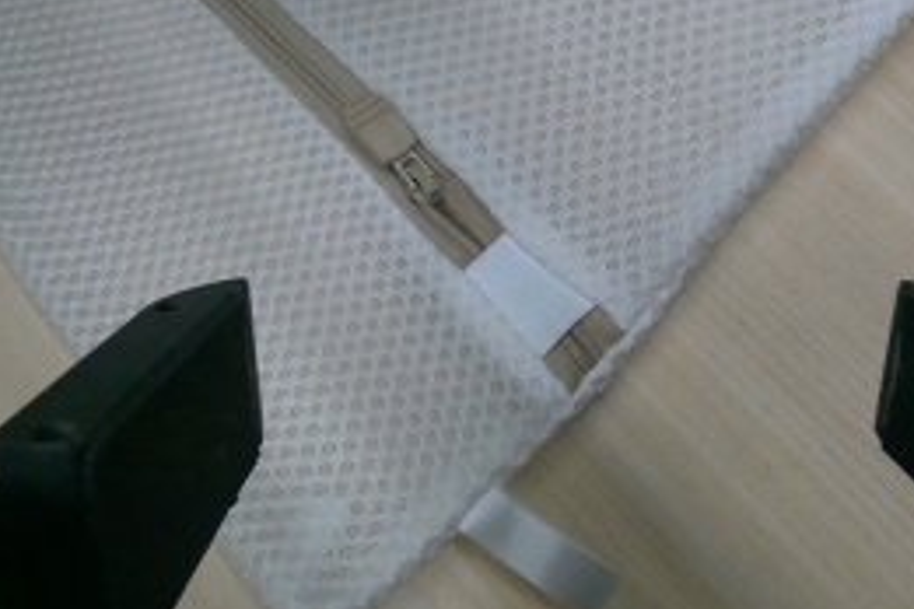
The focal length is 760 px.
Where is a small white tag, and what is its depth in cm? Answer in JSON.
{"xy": [534, 295], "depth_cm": 16.1}
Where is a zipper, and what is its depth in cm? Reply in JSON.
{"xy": [351, 110], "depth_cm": 17.5}
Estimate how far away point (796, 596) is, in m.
0.145
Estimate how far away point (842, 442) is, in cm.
15.0
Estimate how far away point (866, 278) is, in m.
0.157
